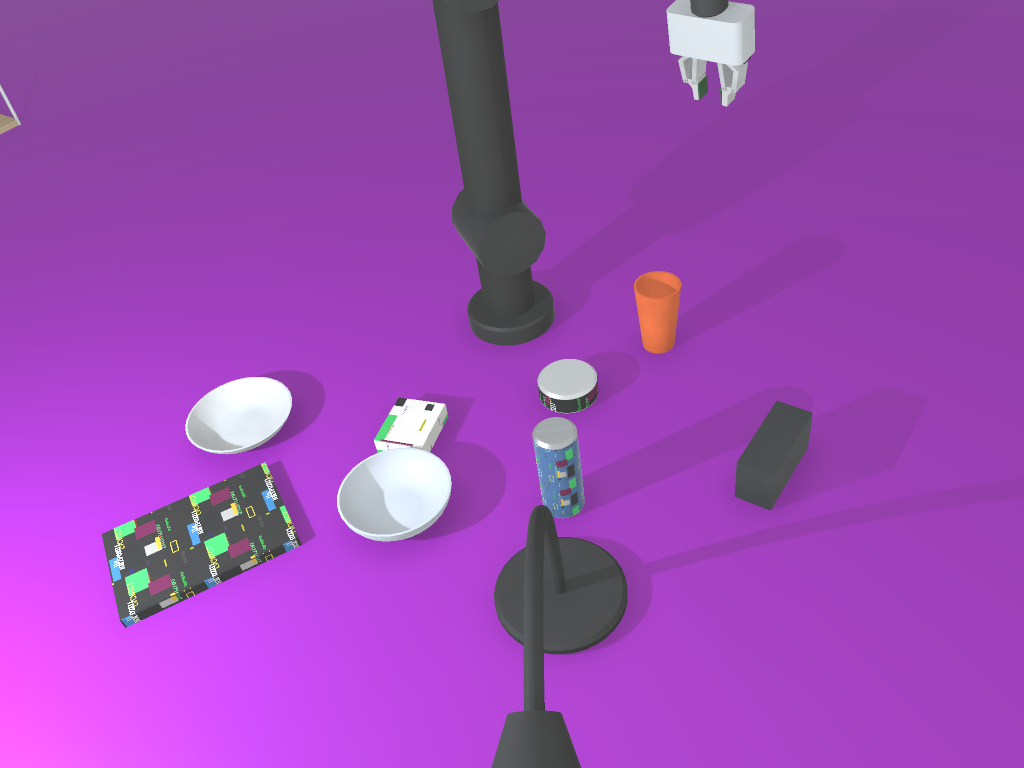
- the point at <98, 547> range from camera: 1.184 metres
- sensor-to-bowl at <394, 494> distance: 1.182 metres
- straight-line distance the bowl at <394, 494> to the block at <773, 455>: 0.486 metres
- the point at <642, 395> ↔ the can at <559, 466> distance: 0.263 metres
